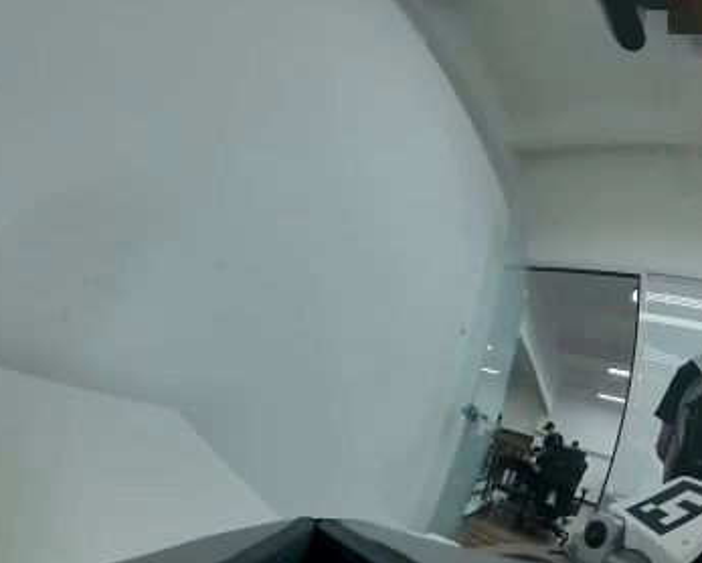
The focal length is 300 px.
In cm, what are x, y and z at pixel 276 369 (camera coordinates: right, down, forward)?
(-18.5, 21.4, 71.8)

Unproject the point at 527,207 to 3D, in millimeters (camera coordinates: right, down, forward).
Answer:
(1482, -678, 2542)

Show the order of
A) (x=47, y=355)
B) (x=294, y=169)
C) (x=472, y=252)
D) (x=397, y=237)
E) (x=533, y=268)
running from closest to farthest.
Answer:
(x=47, y=355)
(x=294, y=169)
(x=397, y=237)
(x=472, y=252)
(x=533, y=268)

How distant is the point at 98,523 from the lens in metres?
0.142

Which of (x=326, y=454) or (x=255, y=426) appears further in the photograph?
(x=326, y=454)

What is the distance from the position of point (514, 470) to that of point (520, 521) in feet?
2.010

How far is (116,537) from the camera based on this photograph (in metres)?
0.140

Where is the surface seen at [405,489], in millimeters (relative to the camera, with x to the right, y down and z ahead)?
(287, 955, 1214)

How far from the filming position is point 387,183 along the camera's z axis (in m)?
1.077

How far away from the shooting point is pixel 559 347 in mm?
5243

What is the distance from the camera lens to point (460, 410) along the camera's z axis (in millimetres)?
1471

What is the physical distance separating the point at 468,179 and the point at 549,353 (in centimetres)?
454.3

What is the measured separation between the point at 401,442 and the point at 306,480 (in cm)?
53.0

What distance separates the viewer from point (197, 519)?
0.681 feet

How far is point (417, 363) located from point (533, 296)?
297.1cm

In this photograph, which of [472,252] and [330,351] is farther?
[472,252]

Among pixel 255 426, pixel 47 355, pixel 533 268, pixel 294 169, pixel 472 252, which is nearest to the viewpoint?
pixel 47 355

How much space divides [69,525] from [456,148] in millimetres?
1779

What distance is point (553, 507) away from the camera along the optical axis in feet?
7.884

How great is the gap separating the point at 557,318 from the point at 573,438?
243.4 cm

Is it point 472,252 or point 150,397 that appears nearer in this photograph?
point 150,397

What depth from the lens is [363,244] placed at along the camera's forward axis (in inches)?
38.28

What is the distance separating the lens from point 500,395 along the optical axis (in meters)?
1.894
